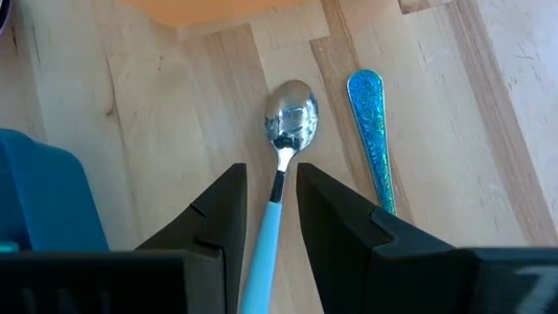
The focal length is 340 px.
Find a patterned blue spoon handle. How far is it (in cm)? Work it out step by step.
Pixel: (366, 83)
Opposite edges: (363, 70), (375, 189)
Apparent size = √((375 - 363)² + (189 - 70)²) = 120 px
True size ≈ 6.7 cm
Depth = focal length · true size / apparent size = 340 · 6.7 / 120 = 19.0 cm
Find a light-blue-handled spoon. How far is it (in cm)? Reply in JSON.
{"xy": [292, 110], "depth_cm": 19.2}
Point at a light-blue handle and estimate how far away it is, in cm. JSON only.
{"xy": [261, 273], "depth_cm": 18.3}
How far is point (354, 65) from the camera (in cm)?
19.7
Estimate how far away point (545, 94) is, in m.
0.191
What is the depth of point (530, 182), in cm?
18.8
